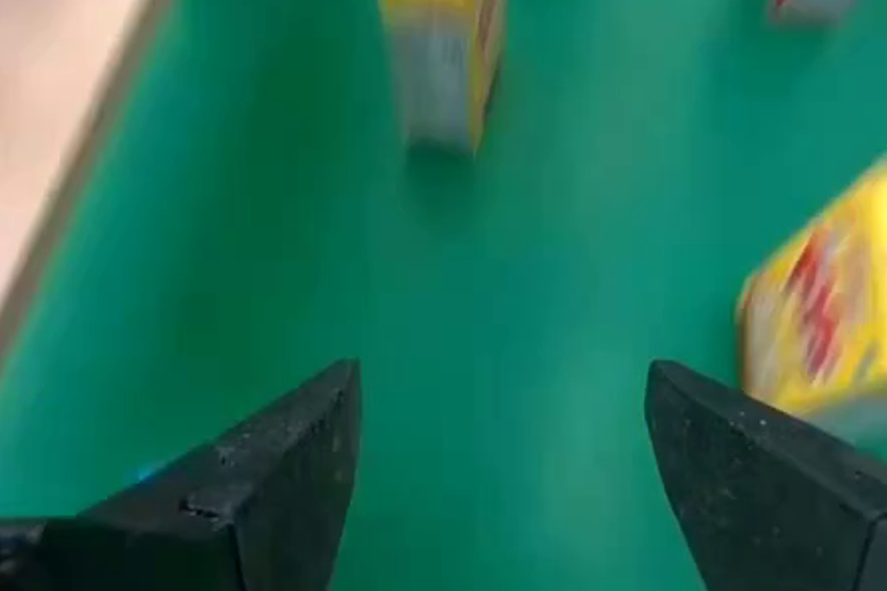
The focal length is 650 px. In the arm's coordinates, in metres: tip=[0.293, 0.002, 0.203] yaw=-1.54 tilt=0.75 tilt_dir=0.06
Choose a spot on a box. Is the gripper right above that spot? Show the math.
Box: pixel (882, 315)
Where the gripper would land: (483, 490)
Offset right in the picture ≈ 0.126 m
Offset up in the picture ≈ 0.043 m
Picture right, in the arm's axes = (cos(yaw), sin(yaw)) = (cos(-1.54), sin(-1.54)) = (0.031, -1.000)
Picture up, in the arm's axes = (-sin(yaw), cos(yaw)) = (1.000, 0.031)
Move = offset right · picture right + offset up · picture up = 0.126 · (0.031, -1.000) + 0.043 · (1.000, 0.031) = (0.047, -0.125) m
Goal = tip + move = (0.293, 0.002) + (0.047, -0.125) = (0.340, -0.123) m
Distance to move = √(0.047² + (-0.125)²) = 0.134 m
Lined up (within 0.02 m)? 0.134 ≥ 0.02, so no
